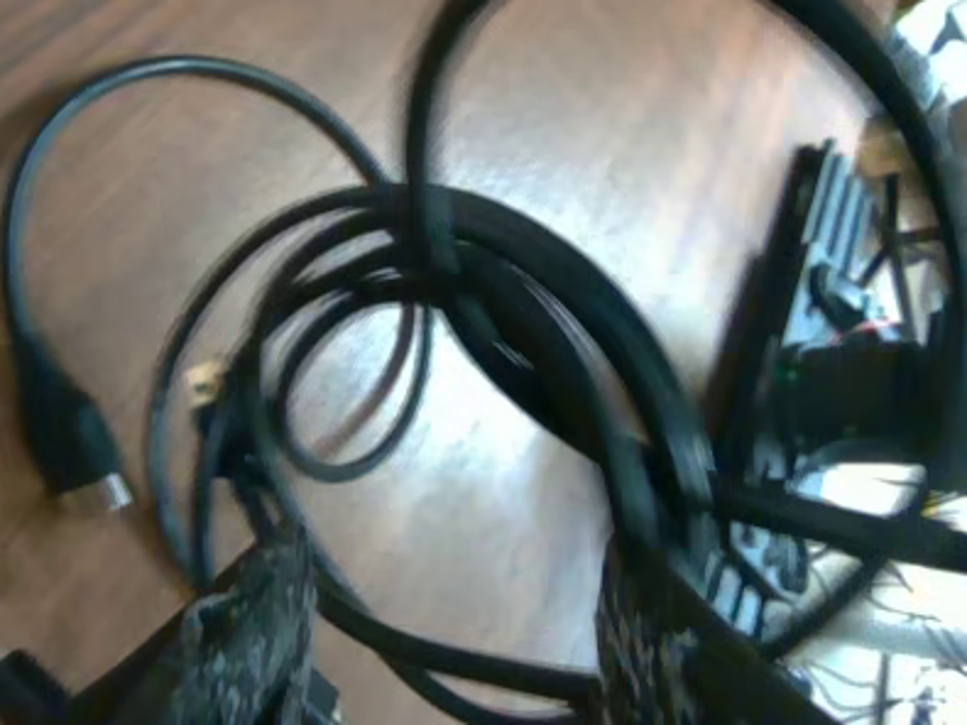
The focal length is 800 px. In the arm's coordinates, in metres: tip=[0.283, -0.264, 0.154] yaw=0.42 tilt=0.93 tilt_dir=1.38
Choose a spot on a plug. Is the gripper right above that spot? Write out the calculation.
Plug: pixel (69, 439)
Spot straight below the gripper: (105, 521)
Offset right in the image: about -0.014 m
Offset up in the image: about 0.022 m
Image right, in the arm's axes = (cos(yaw), sin(yaw)) = (cos(0.42), sin(0.42)) = (0.913, 0.408)
Image up, in the arm's axes = (-sin(yaw), cos(yaw)) = (-0.408, 0.913)
Move = offset right * image right + offset up * image up = -0.014 * (0.913, 0.408) + 0.022 * (-0.408, 0.913) = (-0.022, 0.014) m
New position = tip + move = (0.283, -0.264) + (-0.022, 0.014) = (0.261, -0.250) m
Distance to move = sqrt((-0.022)^2 + 0.014^2) = 0.026 m
Lined up (within 0.02 m)? 0.026 >= 0.02, so no
